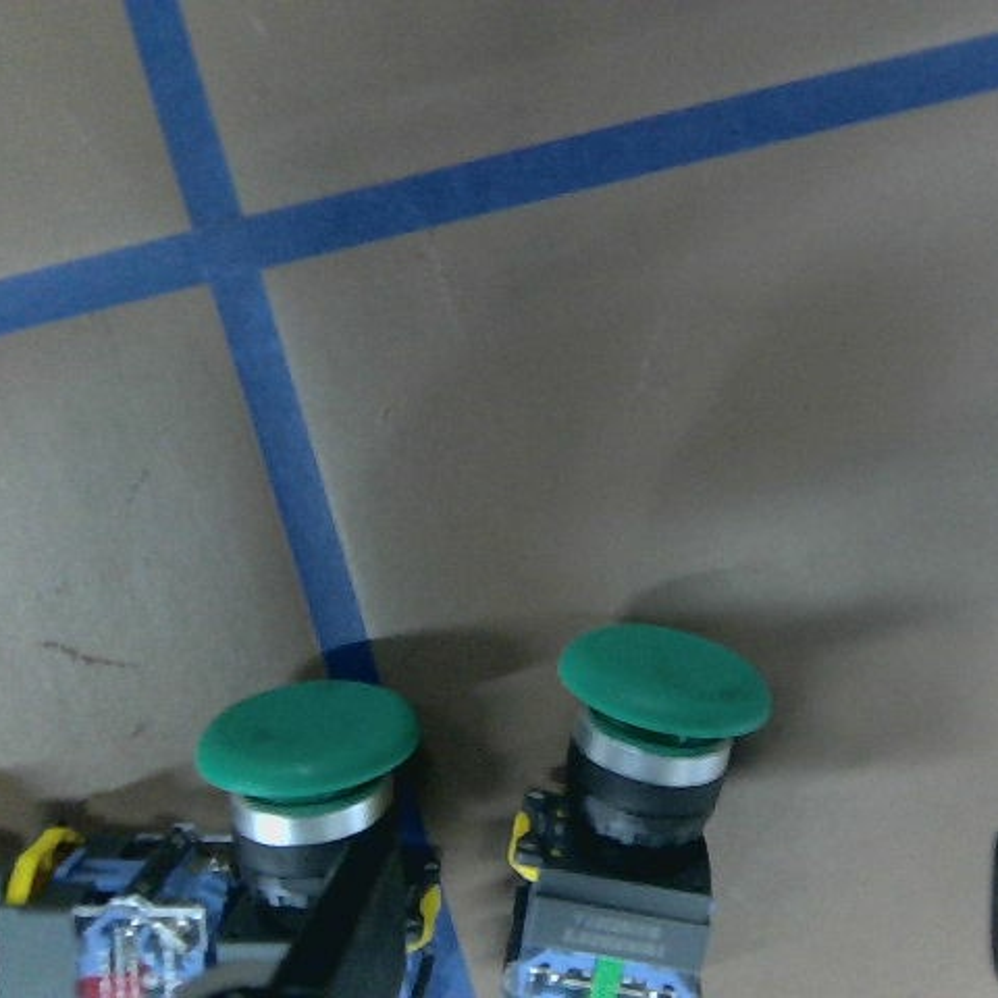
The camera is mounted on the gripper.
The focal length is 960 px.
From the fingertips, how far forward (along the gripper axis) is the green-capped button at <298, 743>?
0.007 m.

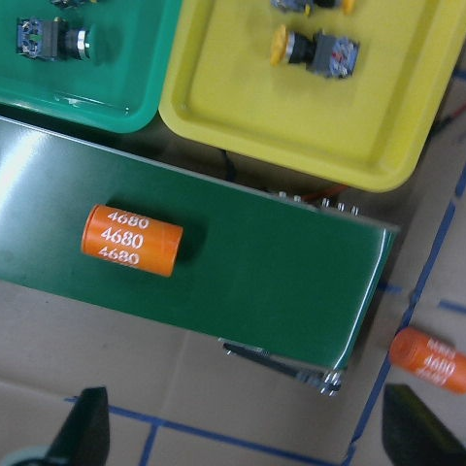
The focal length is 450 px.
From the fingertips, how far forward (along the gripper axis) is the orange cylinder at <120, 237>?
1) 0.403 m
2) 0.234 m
2

